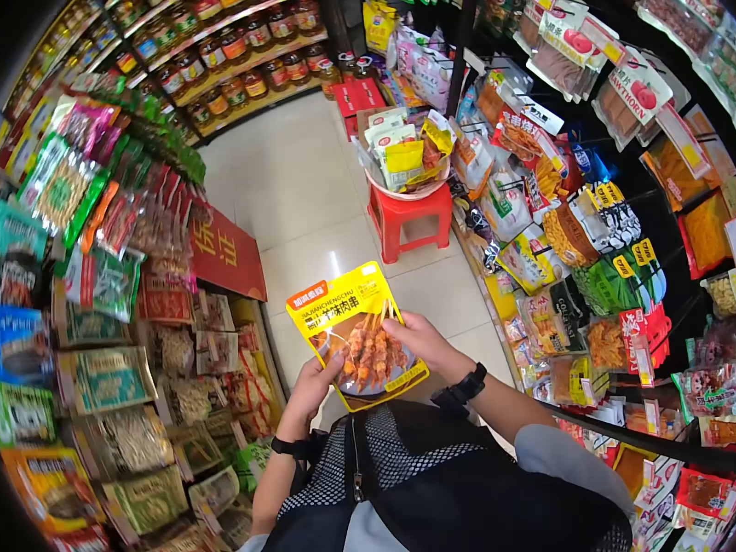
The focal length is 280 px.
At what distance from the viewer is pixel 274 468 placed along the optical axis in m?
0.355

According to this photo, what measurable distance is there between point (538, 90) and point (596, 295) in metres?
0.598

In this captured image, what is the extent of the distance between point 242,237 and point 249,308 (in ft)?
1.258

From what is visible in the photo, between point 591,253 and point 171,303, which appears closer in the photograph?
point 591,253

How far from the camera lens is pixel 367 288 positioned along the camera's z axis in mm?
469

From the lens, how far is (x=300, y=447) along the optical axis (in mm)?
400

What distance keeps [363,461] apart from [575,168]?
28.18 inches

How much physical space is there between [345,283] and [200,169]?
0.863 metres

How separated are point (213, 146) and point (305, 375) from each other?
233.8 centimetres

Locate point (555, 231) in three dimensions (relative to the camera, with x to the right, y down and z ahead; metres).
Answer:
(0.503, -0.122, 0.635)

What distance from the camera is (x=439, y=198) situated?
1.065m

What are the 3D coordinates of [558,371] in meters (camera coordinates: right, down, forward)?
(0.691, 0.352, 0.821)

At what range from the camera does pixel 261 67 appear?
5.016ft

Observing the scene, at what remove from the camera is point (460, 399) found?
0.419 metres

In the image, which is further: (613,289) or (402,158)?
(402,158)

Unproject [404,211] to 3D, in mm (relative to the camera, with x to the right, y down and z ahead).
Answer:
(143, -253, 1091)

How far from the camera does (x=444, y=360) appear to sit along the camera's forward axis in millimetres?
430

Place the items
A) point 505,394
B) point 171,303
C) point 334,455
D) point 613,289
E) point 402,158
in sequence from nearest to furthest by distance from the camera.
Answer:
1. point 334,455
2. point 505,394
3. point 613,289
4. point 171,303
5. point 402,158

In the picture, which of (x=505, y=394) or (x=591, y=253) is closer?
(x=505, y=394)

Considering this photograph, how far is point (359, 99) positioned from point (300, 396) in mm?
1733

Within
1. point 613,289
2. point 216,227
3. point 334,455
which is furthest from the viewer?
point 216,227

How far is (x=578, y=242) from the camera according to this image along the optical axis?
0.570 metres

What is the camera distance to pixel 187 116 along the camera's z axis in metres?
1.556
